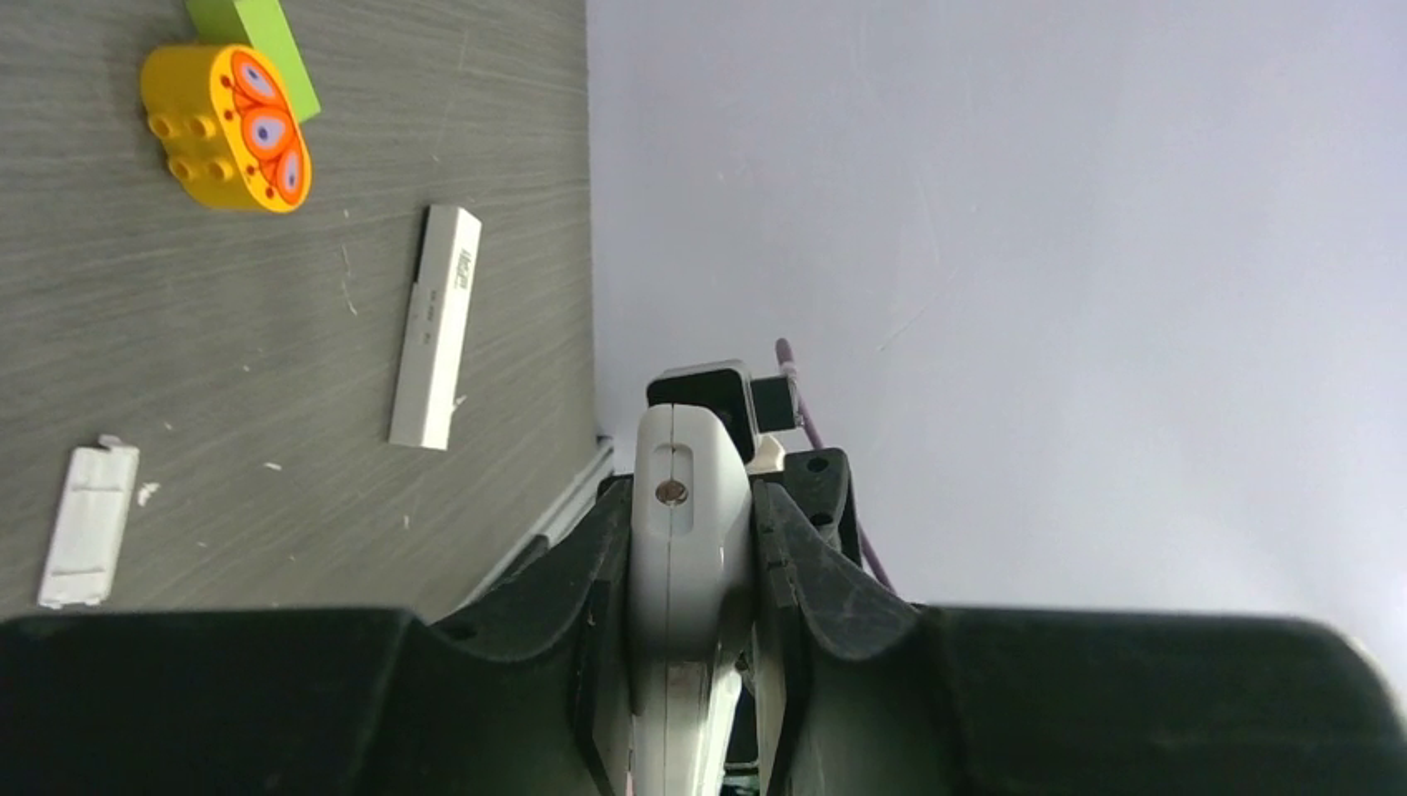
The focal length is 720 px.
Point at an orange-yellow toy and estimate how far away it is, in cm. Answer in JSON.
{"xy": [221, 123], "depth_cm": 26.5}
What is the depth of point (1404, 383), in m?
0.676
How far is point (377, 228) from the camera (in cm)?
40.7
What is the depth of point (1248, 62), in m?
0.619
